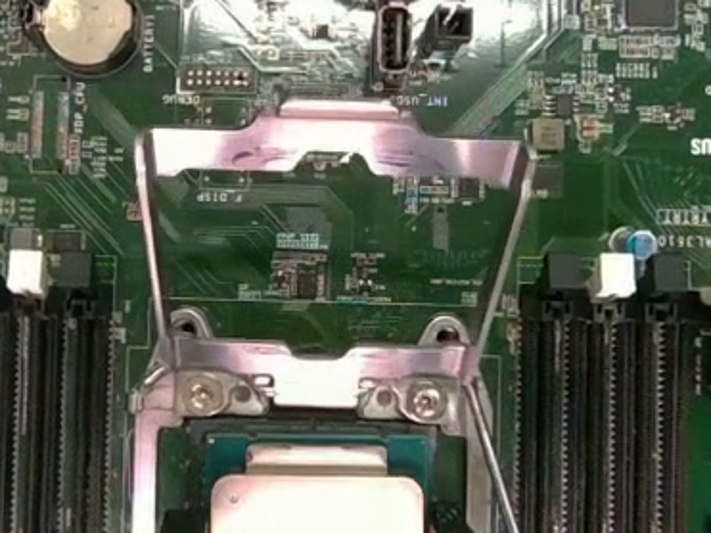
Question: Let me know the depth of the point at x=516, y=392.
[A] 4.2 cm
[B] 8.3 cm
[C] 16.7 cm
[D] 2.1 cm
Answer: C

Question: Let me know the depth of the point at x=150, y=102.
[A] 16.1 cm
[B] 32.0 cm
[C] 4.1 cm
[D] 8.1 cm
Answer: A

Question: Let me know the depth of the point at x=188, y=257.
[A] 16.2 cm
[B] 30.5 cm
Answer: A

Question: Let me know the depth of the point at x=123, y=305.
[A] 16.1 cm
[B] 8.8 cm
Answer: A

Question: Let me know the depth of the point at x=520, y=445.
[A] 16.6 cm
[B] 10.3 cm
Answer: A

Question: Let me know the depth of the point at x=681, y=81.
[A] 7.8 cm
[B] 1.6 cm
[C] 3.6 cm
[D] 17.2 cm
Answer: D

